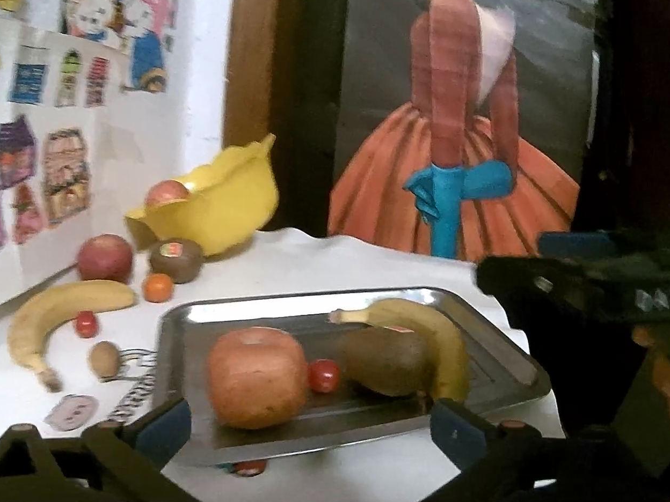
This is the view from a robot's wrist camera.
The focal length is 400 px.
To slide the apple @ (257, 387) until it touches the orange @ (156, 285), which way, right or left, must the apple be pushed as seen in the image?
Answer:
left
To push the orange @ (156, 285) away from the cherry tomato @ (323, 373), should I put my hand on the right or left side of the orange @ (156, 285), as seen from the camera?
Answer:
right
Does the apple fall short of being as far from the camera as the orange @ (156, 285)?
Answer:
yes
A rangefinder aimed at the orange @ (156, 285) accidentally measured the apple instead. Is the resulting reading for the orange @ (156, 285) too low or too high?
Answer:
too low
